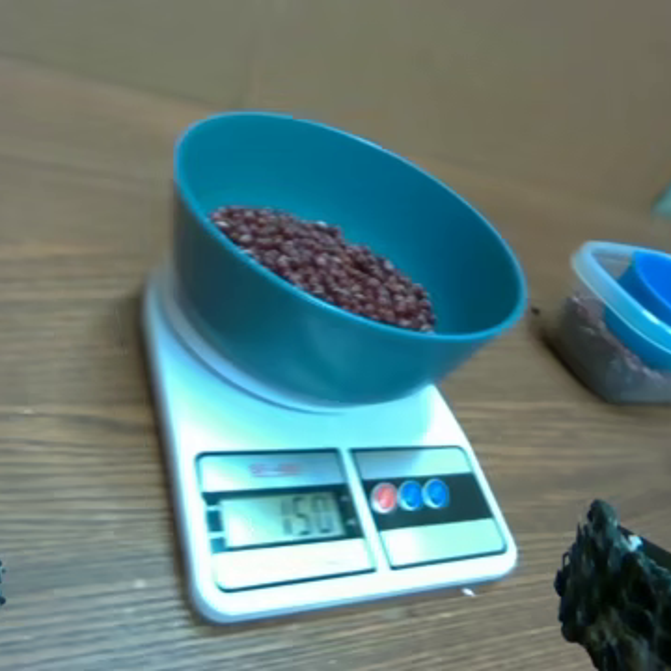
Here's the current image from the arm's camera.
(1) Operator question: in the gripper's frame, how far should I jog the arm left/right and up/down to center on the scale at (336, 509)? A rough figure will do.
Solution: The alignment correction needed for the scale at (336, 509) in the tool frame is 1 inch right and 4 inches down.
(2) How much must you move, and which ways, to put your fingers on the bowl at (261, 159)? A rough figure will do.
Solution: Shift 1 inch to the left, 1 inch up and 10 inches forward.
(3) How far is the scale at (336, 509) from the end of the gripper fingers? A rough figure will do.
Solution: The gap is 7 inches.
